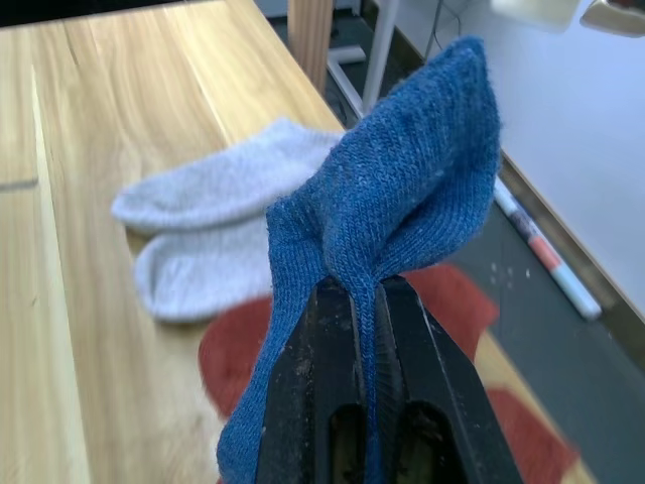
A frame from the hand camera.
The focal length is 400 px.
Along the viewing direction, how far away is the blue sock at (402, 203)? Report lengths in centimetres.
Roughly 8.8 centimetres from the viewpoint.
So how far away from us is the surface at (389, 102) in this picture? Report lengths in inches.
It's about 3.3 inches away.
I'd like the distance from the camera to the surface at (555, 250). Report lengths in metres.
It's 1.130 metres away.
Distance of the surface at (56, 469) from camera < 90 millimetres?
no
